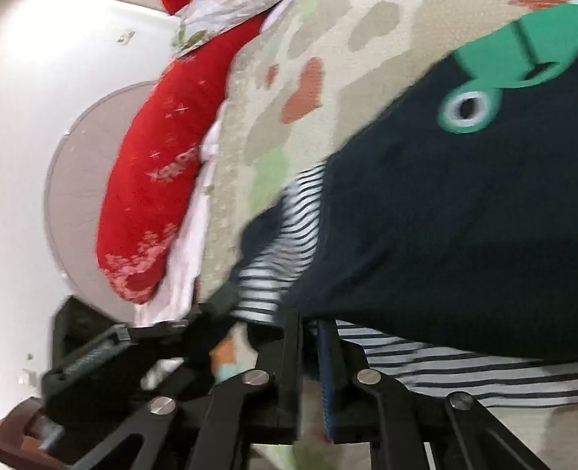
1. Work out how far the point at (410, 409) is from the camera's viewpoint.
6.0cm
2. How far away from the viewer does the red pillow at pixel (160, 175) sit?
70.4cm
3. what depth is the point at (464, 375) at
9.6cm
4. If you measured from the camera, how much farther would the point at (84, 27) be than the pants at pixel (504, 219)?
134.6cm
5. what is distance between the red pillow at pixel (160, 175) and the pants at pixel (504, 219)
74.9cm
